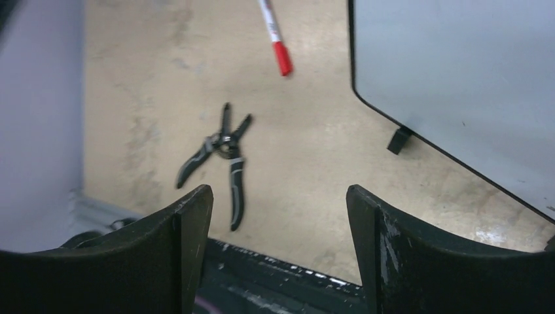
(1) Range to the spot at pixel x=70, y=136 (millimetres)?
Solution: Roughly 585 mm.
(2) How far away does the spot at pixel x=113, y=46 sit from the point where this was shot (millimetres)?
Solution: Approximately 519 mm.
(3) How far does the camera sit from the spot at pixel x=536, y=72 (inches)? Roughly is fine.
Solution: Around 5 in.
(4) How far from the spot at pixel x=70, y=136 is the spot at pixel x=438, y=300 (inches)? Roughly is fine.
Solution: 28 in
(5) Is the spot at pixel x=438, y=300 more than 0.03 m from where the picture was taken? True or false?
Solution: True
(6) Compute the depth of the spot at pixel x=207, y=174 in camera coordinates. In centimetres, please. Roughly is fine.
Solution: 42 cm or so.
